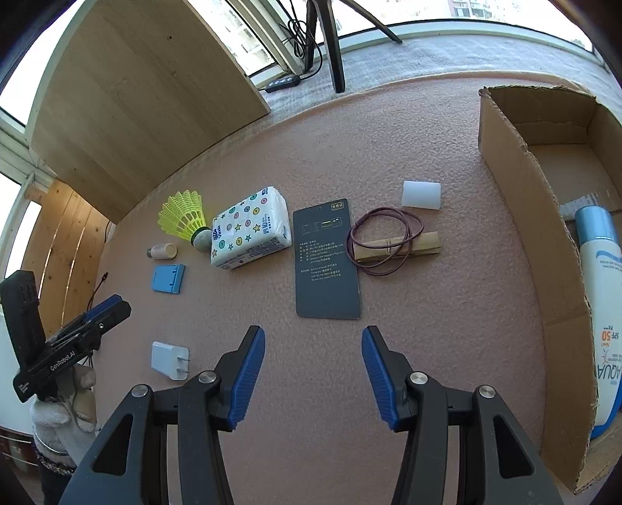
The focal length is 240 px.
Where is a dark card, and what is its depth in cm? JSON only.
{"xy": [327, 279], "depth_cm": 17.7}
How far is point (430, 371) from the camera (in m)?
0.127
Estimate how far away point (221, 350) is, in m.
0.202
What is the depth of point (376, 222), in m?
0.174
